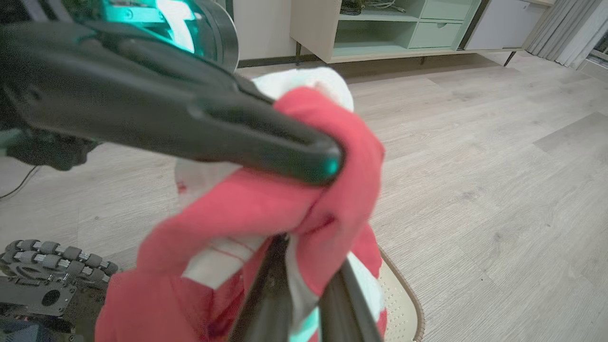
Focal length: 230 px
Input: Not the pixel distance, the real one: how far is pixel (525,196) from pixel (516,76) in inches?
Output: 67.2
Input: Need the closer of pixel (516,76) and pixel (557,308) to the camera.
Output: pixel (557,308)
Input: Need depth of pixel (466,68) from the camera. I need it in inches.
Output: 74.3
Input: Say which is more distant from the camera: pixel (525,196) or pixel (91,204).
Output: pixel (525,196)
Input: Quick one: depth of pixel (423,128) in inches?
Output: 45.3
